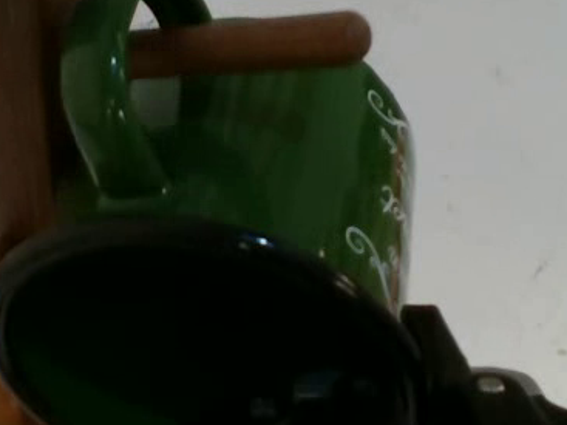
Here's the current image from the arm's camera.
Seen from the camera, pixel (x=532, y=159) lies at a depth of 539 millimeters.
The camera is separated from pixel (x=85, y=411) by 197 millimeters.
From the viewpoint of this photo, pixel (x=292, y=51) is 166 millimeters away.
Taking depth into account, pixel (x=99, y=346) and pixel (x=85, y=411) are 14 millimeters apart.
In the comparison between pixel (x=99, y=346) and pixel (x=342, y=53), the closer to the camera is pixel (x=342, y=53).
